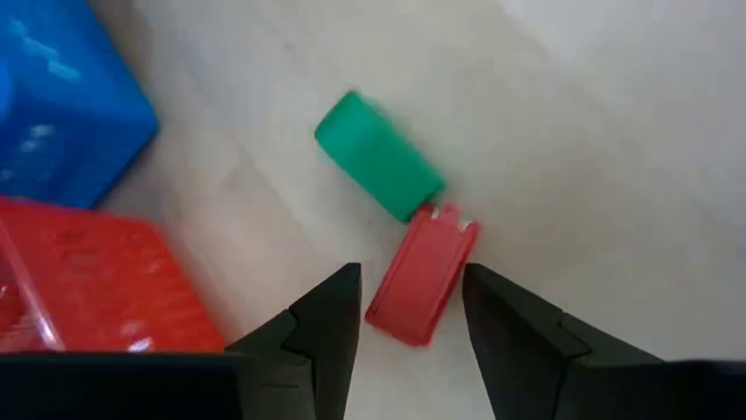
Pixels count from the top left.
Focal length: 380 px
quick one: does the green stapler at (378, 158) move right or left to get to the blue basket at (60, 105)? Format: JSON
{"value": "left"}
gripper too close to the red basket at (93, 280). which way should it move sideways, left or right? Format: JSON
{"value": "right"}
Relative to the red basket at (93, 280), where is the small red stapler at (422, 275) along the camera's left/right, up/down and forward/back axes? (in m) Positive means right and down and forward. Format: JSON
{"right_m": 0.10, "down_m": 0.00, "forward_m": -0.01}
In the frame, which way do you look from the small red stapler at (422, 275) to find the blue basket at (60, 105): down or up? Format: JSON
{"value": "up"}
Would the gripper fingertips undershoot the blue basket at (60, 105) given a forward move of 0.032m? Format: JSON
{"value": false}
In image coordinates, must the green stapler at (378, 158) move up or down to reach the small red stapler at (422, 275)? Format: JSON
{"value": "down"}
